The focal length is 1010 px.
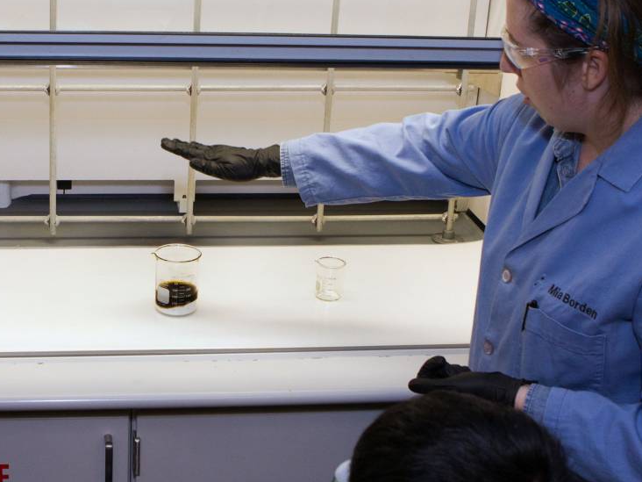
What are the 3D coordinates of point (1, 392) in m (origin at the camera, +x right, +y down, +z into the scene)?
(-0.56, 0.26, 1.71)

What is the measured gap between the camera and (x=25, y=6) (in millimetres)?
2617

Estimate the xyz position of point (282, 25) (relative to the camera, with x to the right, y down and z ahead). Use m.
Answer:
(-0.11, -0.61, 2.85)

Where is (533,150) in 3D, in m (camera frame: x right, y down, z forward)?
(0.34, -0.15, 1.72)

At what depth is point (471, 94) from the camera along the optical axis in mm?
2917

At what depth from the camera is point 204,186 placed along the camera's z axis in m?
2.67

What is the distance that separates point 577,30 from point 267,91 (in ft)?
4.69

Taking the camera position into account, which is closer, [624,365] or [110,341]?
[624,365]

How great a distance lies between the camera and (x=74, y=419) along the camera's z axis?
1775mm

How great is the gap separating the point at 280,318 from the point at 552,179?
2.22ft

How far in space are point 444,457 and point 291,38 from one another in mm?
1067

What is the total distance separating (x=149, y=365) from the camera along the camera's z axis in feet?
6.06

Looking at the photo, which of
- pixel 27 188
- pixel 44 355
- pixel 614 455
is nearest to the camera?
pixel 614 455

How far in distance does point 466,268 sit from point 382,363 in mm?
606

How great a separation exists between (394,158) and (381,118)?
1.00 meters

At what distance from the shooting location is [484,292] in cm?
178

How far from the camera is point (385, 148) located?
191 centimetres

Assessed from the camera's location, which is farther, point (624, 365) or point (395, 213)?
point (395, 213)

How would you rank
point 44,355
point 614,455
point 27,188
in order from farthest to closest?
point 27,188
point 44,355
point 614,455

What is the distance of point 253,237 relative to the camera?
8.32ft

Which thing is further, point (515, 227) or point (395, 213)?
point (395, 213)

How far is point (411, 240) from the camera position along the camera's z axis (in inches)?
104

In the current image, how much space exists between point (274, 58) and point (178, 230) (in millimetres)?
772
